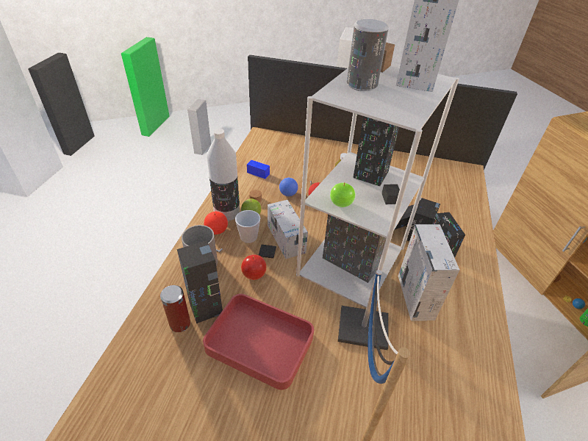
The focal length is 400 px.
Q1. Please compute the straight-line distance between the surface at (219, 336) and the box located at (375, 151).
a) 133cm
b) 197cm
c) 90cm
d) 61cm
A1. d

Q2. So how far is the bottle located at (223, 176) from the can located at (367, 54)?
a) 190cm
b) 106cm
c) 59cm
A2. c

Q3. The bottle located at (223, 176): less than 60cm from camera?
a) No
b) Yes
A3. a

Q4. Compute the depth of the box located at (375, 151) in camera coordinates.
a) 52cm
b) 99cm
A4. b

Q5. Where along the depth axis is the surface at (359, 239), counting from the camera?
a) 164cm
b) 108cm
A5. b

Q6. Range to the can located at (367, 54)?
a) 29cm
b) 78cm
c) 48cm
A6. b

